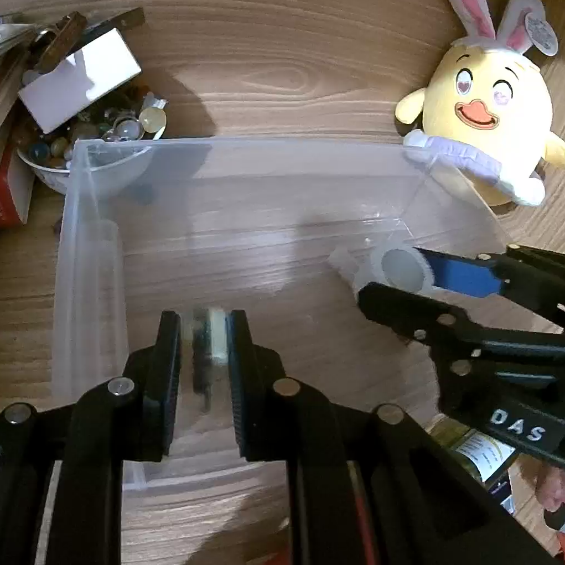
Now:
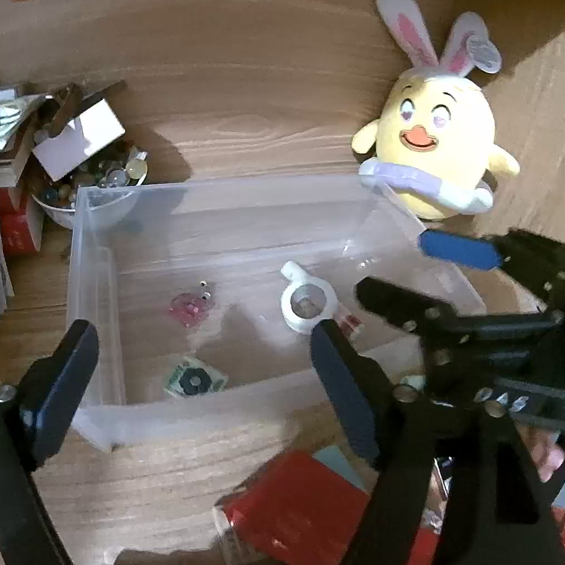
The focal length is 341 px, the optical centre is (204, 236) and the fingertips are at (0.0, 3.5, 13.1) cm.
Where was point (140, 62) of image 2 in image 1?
out of view
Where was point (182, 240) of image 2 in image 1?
[205, 213]
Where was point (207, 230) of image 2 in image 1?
[235, 201]
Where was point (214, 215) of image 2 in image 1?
[243, 183]
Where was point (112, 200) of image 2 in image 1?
[120, 158]
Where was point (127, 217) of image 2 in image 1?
[138, 181]
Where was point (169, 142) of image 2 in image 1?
[191, 92]
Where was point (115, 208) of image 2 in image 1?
[123, 169]
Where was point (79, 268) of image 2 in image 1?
[73, 247]
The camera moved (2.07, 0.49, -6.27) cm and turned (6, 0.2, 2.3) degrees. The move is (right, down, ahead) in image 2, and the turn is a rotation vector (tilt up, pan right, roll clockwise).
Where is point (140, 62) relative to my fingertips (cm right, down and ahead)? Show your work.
Same point in image 1: out of view, so can't triangulate
Depth by eye ~ 29.2 cm
Right of the camera ~ -6.1 cm
Down from the camera ~ -16.6 cm
Offset = (right, down, depth) - fingertips = (-6.1, -16.6, 29.2) - (0.0, 3.5, 13.1) = (-6.1, -20.1, 16.1) cm
Would the fingertips close on that exact spot? no
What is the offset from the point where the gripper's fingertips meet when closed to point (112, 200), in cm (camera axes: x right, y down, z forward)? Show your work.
Same point in image 1: (120, 158)
Lens distortion: small
Without the rotation = (120, 158) rotated by (-6, -0.2, -2.3) degrees = (118, 198)
Shift in x = 118 - 112 = 6 px, too small to triangulate
Depth by eye ~ 24.1 cm
Right of the camera ~ -6.7 cm
Down from the camera ~ -2.6 cm
Offset = (right, down, depth) - fingertips = (-6.7, -2.6, 24.1) - (0.0, 3.5, 13.1) = (-6.7, -6.1, 11.0) cm
Would the fingertips close on that exact spot? no
